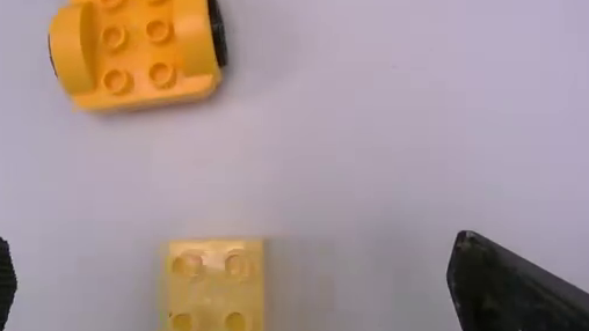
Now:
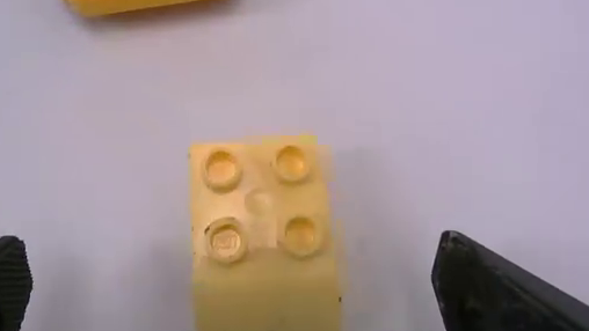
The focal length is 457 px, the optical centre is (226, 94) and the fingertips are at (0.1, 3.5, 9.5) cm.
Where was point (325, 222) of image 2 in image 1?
[257, 316]
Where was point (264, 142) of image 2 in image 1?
[218, 250]
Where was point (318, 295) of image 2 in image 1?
out of view
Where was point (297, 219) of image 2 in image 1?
[235, 313]
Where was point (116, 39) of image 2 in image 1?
[120, 124]
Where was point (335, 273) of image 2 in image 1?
out of view
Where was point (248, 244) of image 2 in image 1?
[198, 329]
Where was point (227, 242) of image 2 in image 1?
[184, 325]
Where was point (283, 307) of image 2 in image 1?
out of view
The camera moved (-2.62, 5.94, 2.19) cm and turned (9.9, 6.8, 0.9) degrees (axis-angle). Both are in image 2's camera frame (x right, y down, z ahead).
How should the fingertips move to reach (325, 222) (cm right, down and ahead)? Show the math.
Same point in image 1: (257, 316)
Lens distortion: small
Corrected for the turn = (257, 316) rotated by (-9.9, -6.8, -0.9) degrees = (207, 423)
Shift in y = 423 - 222 = 201 px
Pixels from centre = 423 - 94 = 329 px
Depth = (focal length * move down - pixels from centre * move ahead) / shift = (457 * 5.94 - 329 * 2.19) / 201 = (2714.58 - 720.51) / 201 = 1994.07 / 201 = 9.9 cm
Right of the camera = (x - centre x) * depth / focal length = (325 - 226) * 9.9 / 457 = 2.1 cm
Down from the camera = (y - centre y) * depth / focal length = (222 - 94) * 9.9 / 457 = 2.8 cm
Offset = (right, down, depth) - fingertips = (2.1, 2.8, 9.9) - (0.1, 3.5, 9.5) = (2.0, -0.7, 0.4) cm
Between the fingers? maybe
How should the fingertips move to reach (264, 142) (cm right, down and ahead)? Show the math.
Same point in image 1: (218, 250)
Lens distortion: small
Corrected for the turn = (218, 250) rotated by (-9.9, -6.8, -0.9) degrees = (164, 347)
Shift in y = 347 - 142 = 205 px
Pixels from centre = 347 - 94 = 253 px
Depth = (focal length * move down - pixels from centre * move ahead) / shift = (457 * 5.94 - 253 * 2.19) / 205 = (2714.58 - 554.07) / 205 = 2160.51 / 205 = 10.5 cm
Right of the camera = (x - centre x) * depth / focal length = (264 - 226) * 10.5 / 457 = 0.9 cm
Down from the camera = (y - centre y) * depth / focal length = (142 - 94) * 10.5 / 457 = 1.1 cm
Offset = (right, down, depth) - fingertips = (0.9, 1.1, 10.5) - (0.1, 3.5, 9.5) = (0.8, -2.4, 1.0) cm
Between the fingers? no
